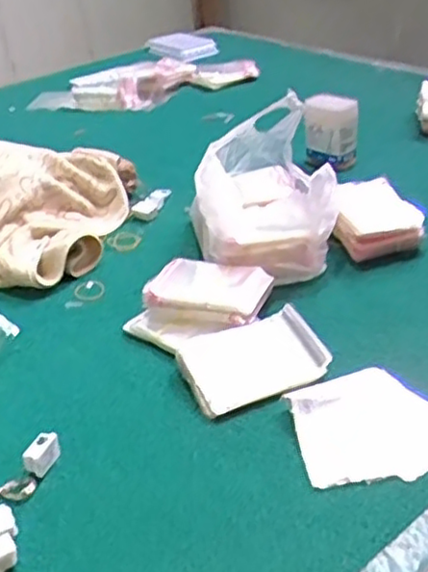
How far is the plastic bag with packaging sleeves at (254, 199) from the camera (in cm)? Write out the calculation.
Edge pixels: (290, 89), (290, 284)
Real size: about 20.0 cm
Apparent size = 284 - 89 = 195 px
Focal length: about 710 px
Distance = focal length * real size / apparent size = 710 * 20.0 / 195 = 72.8 cm
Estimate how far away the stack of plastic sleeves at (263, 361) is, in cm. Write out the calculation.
Edge pixels: (187, 384), (317, 336)
Real size: about 11.3 cm
Apparent size = sqrt((317 - 187)^2 + (384 - 336)^2) = 139 px
Distance = focal length * real size / apparent size = 710 * 11.3 / 139 = 57.7 cm
